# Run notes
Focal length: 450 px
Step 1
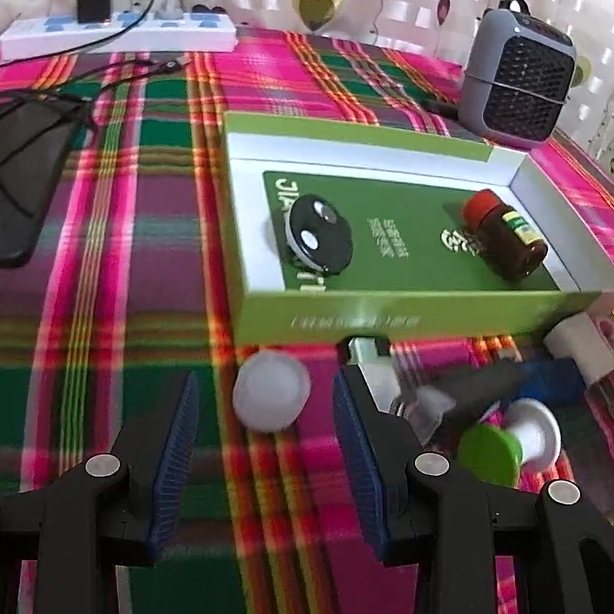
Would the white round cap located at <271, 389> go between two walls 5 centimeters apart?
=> yes
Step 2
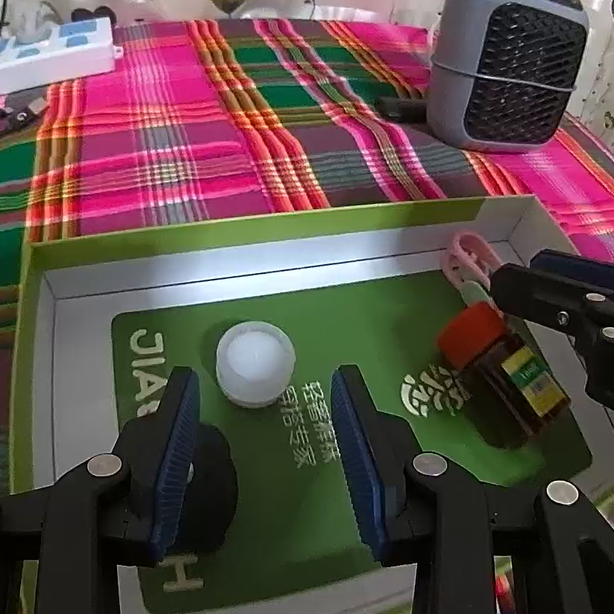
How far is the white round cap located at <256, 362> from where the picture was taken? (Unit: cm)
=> approx. 15.0 centimeters
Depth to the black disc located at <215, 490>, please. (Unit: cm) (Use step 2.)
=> approx. 12.6 centimeters
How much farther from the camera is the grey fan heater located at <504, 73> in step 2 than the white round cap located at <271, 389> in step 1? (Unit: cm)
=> 7.7 centimeters
